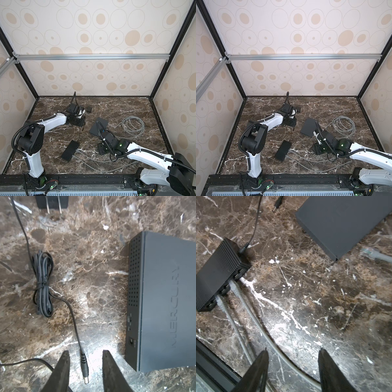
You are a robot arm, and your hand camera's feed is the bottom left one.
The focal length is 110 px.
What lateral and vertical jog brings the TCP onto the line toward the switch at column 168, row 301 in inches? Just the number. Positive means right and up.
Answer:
(+4.2, +0.7)
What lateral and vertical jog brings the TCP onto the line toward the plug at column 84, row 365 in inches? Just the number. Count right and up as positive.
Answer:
(-0.1, -1.8)
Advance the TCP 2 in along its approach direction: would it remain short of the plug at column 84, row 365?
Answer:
no
